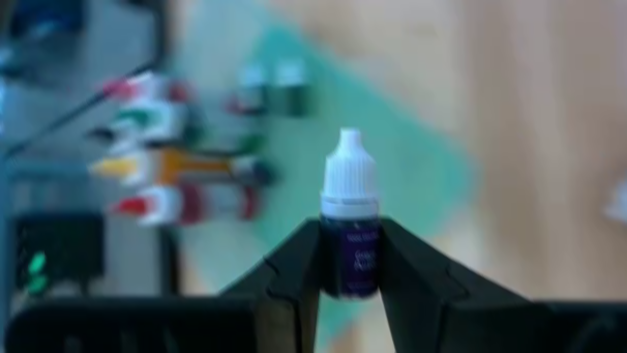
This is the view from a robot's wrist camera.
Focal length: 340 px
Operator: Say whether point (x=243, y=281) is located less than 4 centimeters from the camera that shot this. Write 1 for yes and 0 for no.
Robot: 0
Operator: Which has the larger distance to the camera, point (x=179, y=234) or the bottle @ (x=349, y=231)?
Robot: point (x=179, y=234)
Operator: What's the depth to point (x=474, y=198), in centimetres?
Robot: 20.3 centimeters
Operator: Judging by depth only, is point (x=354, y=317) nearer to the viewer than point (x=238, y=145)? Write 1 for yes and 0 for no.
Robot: 1
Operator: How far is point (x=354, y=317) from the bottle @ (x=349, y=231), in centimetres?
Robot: 18.3 centimeters
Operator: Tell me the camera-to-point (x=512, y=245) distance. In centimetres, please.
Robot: 19.0 centimeters
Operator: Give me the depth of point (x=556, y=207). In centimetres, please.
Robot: 17.8 centimeters
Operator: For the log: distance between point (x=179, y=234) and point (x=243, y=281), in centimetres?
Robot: 35.5 centimeters
